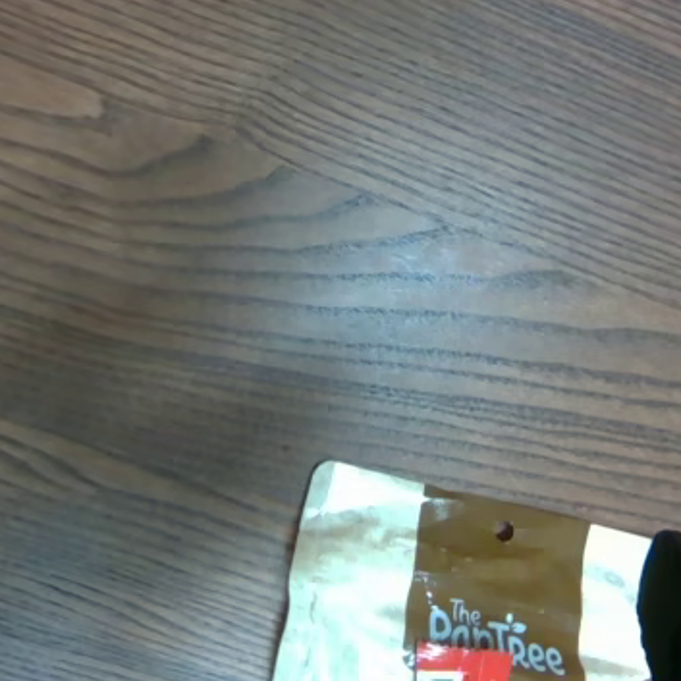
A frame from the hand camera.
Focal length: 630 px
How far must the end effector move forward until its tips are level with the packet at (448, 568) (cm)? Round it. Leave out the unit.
11
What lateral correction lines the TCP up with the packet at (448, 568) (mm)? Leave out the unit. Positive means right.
59
